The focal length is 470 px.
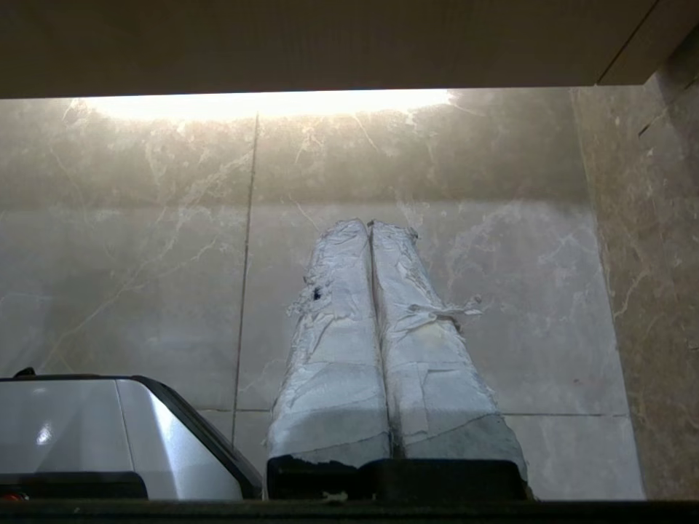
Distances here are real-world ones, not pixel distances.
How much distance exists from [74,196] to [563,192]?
804 mm

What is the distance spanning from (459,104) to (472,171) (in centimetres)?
12.9

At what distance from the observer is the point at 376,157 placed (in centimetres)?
77.5

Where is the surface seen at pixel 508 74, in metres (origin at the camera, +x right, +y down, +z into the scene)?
(0.191, -0.226, 0.574)

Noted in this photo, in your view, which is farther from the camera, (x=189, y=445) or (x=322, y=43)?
(x=322, y=43)

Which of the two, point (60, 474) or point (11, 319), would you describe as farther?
point (11, 319)

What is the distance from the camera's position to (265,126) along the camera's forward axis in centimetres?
79.5

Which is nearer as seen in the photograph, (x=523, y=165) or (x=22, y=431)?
(x=22, y=431)

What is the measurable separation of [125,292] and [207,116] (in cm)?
33.1

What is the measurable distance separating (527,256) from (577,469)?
29.9 centimetres

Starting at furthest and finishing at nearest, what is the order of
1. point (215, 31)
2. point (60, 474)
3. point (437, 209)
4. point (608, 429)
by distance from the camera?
1. point (437, 209)
2. point (608, 429)
3. point (215, 31)
4. point (60, 474)

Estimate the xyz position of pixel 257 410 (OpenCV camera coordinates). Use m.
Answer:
(-0.131, 0.211, 0.653)

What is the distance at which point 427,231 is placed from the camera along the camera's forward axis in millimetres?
736

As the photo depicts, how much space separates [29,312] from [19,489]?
1.223ft

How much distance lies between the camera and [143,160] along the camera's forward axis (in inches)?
30.71

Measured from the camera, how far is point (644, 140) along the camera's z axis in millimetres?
621

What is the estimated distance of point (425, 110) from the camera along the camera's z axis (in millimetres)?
802

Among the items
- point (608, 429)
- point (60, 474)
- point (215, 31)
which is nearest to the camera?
point (60, 474)

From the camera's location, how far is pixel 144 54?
527 mm

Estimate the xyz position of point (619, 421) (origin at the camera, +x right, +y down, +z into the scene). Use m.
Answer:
(0.362, 0.215, 0.642)

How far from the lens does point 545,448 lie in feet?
2.067

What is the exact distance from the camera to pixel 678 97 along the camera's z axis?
0.559m

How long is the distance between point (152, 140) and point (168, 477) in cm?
57.9
